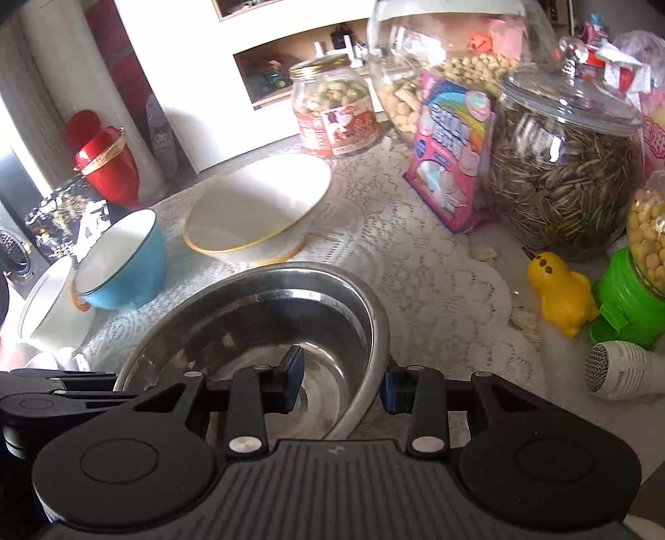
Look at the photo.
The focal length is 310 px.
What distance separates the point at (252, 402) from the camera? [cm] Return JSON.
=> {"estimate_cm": 7.2}
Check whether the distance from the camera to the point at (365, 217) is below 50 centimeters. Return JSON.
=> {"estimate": true}
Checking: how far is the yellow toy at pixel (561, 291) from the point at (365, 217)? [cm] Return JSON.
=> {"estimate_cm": 20.8}
